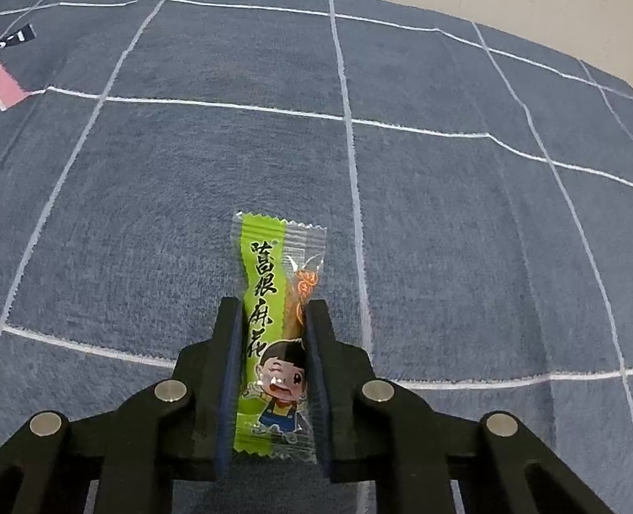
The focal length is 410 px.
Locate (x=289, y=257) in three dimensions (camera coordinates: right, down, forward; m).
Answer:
(-0.009, 0.000, 0.129)

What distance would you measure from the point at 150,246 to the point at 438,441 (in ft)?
0.373

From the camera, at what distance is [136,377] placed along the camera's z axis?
4.47 inches

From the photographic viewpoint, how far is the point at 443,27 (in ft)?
0.910

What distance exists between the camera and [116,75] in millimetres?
187

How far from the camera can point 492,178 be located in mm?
188

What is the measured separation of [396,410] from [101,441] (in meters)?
0.057

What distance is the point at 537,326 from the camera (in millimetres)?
147

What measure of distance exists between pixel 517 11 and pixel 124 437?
0.392 meters

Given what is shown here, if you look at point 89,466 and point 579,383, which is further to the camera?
point 579,383

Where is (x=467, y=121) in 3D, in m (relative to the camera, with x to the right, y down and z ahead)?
(0.085, -0.072, 0.209)

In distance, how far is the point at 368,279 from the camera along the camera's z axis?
0.482 feet

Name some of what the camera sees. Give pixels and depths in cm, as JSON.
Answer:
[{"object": "slim green snack stick", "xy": [267, 288], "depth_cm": 12.0}, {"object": "open cloth", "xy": [475, 220], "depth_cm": 17.0}]

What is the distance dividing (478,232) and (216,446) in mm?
139

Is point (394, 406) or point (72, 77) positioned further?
point (72, 77)

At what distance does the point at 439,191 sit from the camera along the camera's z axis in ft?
0.577

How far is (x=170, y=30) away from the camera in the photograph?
0.218 m
